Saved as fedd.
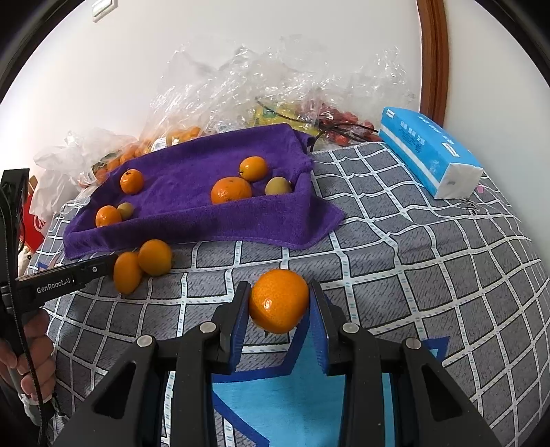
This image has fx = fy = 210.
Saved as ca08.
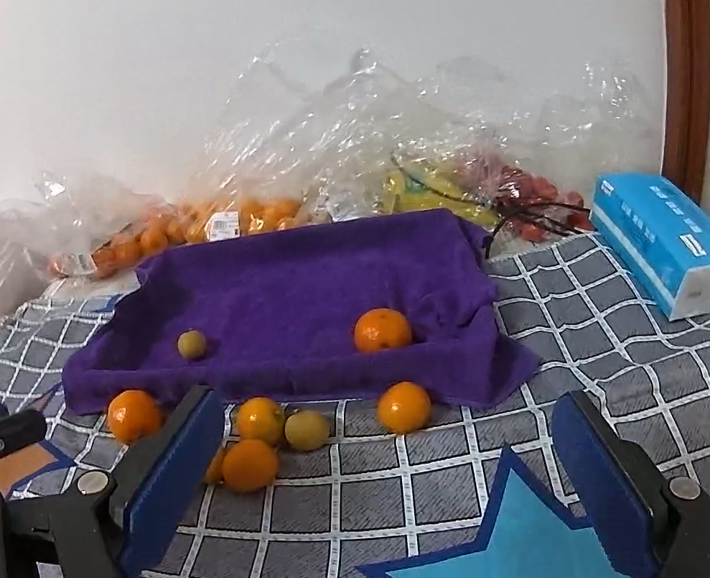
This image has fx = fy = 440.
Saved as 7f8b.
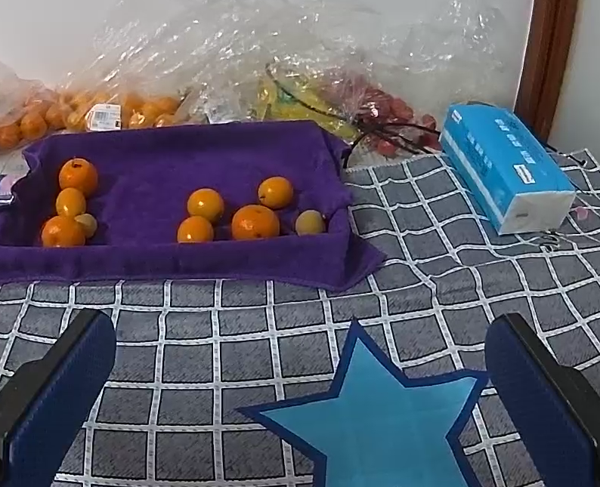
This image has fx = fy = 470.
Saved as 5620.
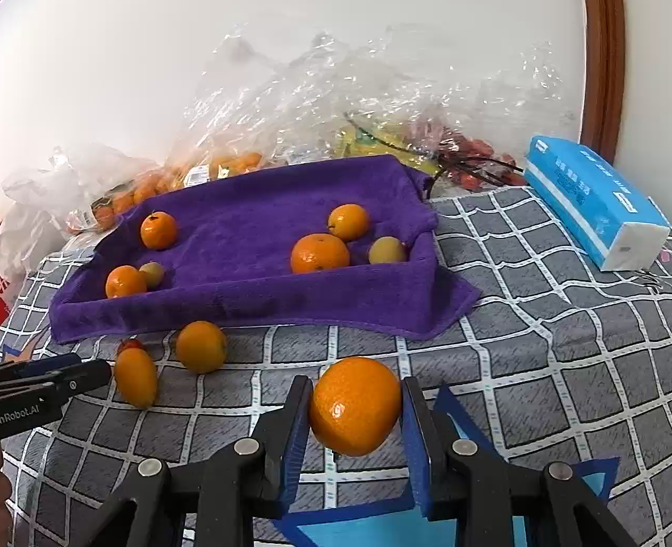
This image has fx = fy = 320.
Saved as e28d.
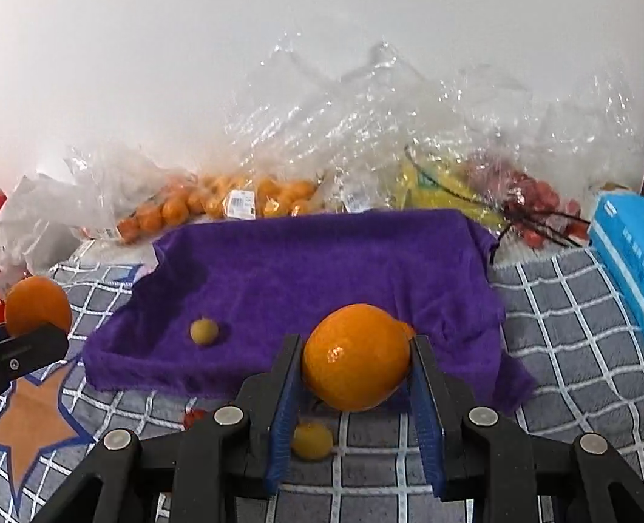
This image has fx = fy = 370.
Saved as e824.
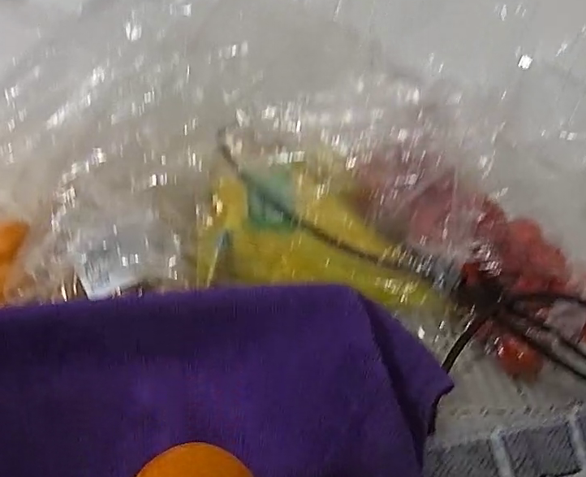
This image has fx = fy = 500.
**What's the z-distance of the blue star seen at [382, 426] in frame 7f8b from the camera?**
About 0.29 m.

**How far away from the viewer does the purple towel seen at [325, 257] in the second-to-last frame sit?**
About 0.40 m.

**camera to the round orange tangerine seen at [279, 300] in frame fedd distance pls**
About 0.10 m.

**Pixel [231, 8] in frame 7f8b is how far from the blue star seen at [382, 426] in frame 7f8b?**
About 0.52 m.

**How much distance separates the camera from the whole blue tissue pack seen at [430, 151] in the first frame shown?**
About 0.19 m.

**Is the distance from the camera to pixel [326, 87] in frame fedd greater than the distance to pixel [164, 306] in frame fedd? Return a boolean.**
True

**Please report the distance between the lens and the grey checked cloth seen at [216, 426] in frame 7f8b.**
About 0.29 m.

